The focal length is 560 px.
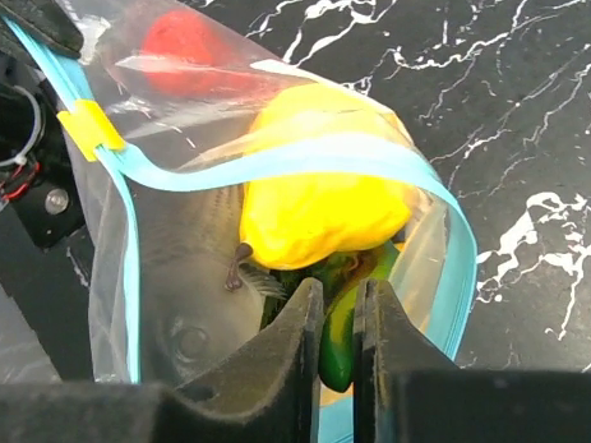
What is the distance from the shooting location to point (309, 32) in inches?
16.07

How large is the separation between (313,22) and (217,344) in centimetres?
28.9

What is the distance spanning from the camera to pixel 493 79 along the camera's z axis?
35.5cm

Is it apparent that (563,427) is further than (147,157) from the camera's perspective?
No

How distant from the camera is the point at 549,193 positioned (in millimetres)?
329

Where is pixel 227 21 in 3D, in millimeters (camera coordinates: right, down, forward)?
(-50, -153, 434)

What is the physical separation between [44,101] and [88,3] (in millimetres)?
323

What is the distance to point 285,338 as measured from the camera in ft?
0.33

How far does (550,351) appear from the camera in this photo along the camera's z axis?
312mm

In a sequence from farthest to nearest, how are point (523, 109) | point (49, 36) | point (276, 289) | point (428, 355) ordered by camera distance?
1. point (523, 109)
2. point (276, 289)
3. point (49, 36)
4. point (428, 355)

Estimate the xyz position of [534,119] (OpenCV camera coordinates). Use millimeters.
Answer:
(154, -66, 341)

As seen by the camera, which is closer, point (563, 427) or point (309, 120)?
point (563, 427)

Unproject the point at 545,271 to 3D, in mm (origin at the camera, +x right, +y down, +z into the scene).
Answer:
(153, 31, 322)

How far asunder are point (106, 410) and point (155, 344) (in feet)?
0.48

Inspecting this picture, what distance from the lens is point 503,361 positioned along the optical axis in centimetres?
32.0

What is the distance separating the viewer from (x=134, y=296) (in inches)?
6.51

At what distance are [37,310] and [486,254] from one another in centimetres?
33.0

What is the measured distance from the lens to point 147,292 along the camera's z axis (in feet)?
0.57

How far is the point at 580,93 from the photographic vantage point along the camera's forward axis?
1.095 ft

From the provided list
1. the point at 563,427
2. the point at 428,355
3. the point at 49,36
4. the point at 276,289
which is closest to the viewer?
the point at 563,427

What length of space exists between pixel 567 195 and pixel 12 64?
0.44m

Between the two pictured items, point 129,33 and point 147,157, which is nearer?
point 147,157

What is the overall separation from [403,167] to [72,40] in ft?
0.31
